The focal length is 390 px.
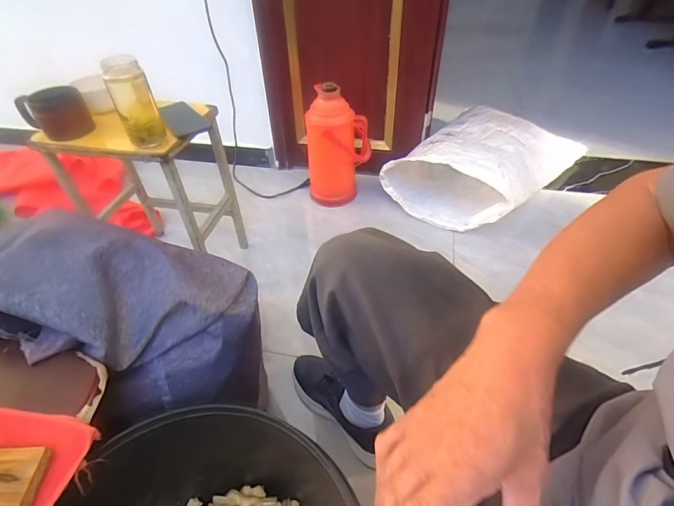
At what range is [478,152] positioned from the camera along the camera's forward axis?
117.2 centimetres

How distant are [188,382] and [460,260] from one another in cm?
85.8

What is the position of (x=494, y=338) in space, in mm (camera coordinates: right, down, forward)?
(108, 59, 266)

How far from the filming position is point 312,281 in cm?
43.0

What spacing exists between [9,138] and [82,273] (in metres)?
1.62

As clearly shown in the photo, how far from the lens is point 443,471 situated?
22.3cm

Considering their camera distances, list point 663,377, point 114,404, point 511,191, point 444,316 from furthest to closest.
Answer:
point 511,191, point 114,404, point 444,316, point 663,377

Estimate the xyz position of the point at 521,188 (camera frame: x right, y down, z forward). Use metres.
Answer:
(0.528, -0.185, 1.113)

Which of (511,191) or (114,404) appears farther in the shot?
(511,191)

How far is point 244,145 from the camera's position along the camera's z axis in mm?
1397

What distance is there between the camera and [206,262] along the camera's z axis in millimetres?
584

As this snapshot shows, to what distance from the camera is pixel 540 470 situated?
22.9 centimetres

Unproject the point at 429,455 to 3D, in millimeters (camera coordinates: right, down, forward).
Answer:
(56, 124, 238)

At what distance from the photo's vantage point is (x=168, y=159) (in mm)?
736

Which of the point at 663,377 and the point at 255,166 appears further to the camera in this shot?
the point at 255,166

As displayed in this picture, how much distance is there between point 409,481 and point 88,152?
2.694 ft

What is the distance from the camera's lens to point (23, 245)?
437mm

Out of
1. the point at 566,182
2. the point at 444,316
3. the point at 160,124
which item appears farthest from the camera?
the point at 566,182

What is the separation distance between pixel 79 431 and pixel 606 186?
1.69 m

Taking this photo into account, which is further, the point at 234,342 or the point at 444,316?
the point at 234,342

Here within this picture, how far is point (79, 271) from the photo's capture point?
0.44 metres

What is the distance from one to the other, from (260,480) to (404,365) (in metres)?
0.34

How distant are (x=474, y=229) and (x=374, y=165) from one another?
0.46 meters
